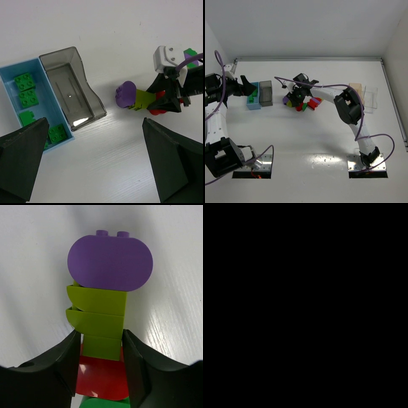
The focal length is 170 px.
> what sideways move puts the gripper in line with the dark-grey plastic bin @ (92, 101) in centimetres?
left by 1.6 centimetres
> Does the light-blue plastic bin @ (4, 82) sit on the left-hand side of the gripper in this picture? Yes or no?
yes
> How far must I push the gripper forward so the fingertips line up with the dark-grey plastic bin @ (92, 101) in centimetres?
17.4 centimetres
> Determine if the end effector, advanced 6 centimetres along its pointing direction, would still be short of the light-blue plastic bin @ (4, 82). Yes or no?
yes
